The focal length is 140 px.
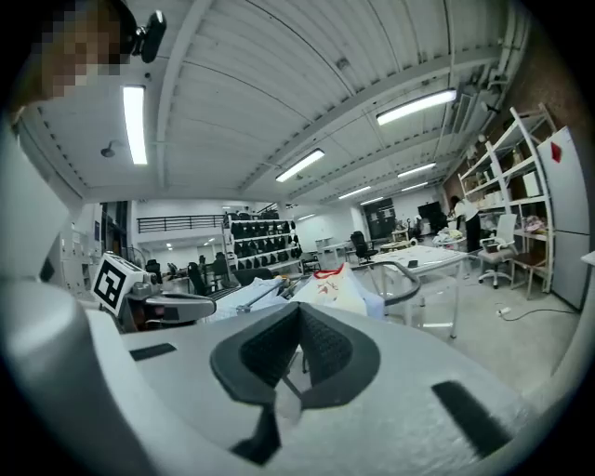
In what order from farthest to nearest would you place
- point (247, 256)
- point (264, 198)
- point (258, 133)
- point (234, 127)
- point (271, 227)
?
point (264, 198) → point (271, 227) → point (247, 256) → point (258, 133) → point (234, 127)

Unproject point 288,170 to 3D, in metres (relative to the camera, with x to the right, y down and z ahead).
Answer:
(-0.213, -1.242, 2.659)

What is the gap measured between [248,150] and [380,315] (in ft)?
9.414

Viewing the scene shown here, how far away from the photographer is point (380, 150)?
9.546 ft

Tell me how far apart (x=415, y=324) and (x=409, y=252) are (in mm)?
824

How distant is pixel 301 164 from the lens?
2.477 meters

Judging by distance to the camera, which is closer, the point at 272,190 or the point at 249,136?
the point at 249,136

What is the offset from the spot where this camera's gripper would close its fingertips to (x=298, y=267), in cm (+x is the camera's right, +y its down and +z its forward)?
(-0.8, 111.8, 454.2)

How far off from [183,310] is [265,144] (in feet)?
8.948

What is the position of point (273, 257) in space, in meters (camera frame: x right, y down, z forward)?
(-0.670, 0.665, 3.607)

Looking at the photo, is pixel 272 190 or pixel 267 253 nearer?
pixel 267 253

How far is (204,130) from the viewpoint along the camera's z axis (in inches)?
60.01

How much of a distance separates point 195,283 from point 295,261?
261.6 centimetres

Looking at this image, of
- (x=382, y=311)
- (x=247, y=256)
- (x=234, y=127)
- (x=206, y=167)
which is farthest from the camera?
(x=247, y=256)

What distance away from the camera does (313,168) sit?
3507 millimetres

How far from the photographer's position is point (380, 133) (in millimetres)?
2267

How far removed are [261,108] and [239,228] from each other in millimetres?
2383

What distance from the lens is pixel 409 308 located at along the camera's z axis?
2.731 feet

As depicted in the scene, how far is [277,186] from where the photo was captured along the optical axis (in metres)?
4.136

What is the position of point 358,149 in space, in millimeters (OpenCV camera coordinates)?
(1372, -1942, 2837)

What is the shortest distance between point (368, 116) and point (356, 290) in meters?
2.737

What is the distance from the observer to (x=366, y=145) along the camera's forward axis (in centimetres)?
269.3

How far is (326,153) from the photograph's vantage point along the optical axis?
2.901 meters

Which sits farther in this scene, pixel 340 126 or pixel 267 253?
pixel 267 253

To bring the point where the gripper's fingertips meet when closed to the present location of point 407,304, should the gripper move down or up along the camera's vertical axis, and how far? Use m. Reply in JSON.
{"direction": "down", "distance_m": 0.494}

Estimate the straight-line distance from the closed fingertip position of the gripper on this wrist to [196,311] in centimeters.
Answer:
16.4

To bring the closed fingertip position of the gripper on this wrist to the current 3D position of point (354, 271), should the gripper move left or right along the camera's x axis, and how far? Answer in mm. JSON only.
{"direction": "right", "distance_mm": 335}
